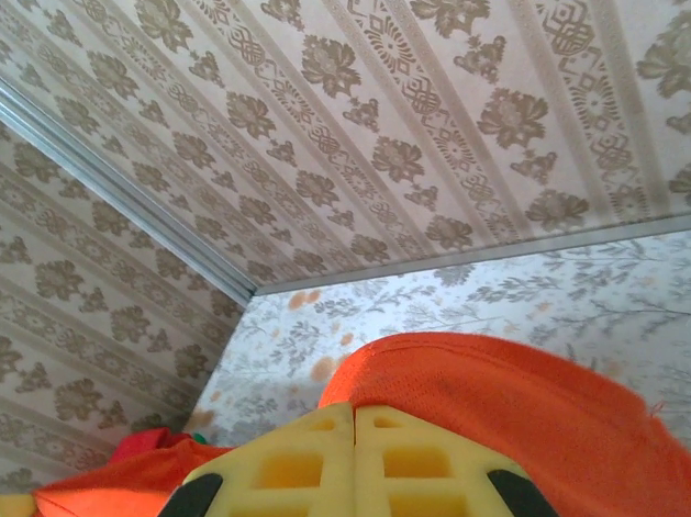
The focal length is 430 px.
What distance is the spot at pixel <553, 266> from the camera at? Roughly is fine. 479 mm.
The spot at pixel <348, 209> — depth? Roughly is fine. 621 mm.
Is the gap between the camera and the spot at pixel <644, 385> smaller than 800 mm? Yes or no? Yes.
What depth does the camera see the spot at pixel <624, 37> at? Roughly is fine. 336 mm.
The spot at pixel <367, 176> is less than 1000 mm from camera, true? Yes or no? Yes.
